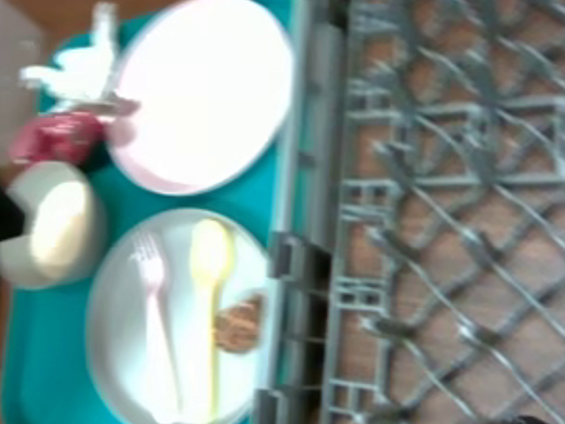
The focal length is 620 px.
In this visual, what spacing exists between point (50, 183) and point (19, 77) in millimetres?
142

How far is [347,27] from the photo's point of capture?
47.9 centimetres

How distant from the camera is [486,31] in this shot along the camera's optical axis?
45.0 cm

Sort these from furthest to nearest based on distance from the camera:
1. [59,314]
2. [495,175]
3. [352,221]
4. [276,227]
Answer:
[59,314]
[352,221]
[495,175]
[276,227]

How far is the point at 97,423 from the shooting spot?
51.9 centimetres

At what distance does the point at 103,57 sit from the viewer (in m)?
0.590

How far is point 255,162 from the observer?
51.6 cm

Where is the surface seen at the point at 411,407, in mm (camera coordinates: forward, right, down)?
(415, 83, 128)

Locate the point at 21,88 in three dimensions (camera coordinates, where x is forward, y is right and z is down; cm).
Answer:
(63.2, -27.9, -13.3)

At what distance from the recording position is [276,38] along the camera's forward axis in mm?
523

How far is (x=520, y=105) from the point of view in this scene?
0.431 metres

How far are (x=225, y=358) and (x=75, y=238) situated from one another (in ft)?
0.630

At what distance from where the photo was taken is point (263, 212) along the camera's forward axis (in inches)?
19.77

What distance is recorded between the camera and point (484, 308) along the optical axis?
1.359 feet

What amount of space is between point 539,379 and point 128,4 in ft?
1.667

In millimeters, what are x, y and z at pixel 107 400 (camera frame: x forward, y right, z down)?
(500, -147, 158)

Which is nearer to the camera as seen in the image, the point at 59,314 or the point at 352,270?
the point at 352,270

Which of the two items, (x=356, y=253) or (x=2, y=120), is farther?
(x=2, y=120)

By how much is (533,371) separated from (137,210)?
34.0 centimetres

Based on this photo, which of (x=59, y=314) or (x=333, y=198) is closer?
(x=333, y=198)

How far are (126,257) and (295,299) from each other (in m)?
0.201

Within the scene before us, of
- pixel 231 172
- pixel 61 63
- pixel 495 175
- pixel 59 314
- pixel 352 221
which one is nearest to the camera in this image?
pixel 495 175

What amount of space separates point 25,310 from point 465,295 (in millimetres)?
406
